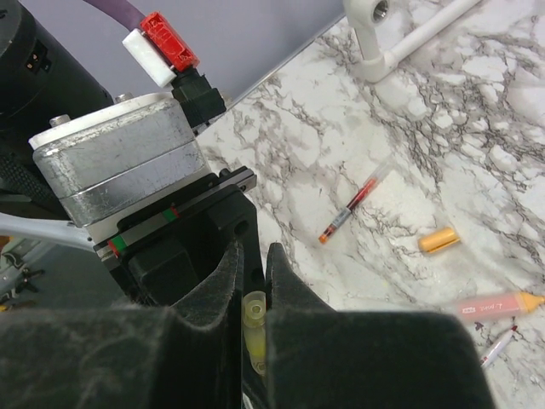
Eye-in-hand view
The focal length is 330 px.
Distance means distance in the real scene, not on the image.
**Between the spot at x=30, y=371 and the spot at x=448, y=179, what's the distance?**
46.7 cm

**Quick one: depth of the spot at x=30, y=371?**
3.1 cm

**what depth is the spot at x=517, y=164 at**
39.9 cm

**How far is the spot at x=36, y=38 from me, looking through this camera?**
13.7 cm

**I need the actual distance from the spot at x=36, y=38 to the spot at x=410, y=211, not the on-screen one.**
40.8 cm

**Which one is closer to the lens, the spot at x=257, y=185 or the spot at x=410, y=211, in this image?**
the spot at x=410, y=211

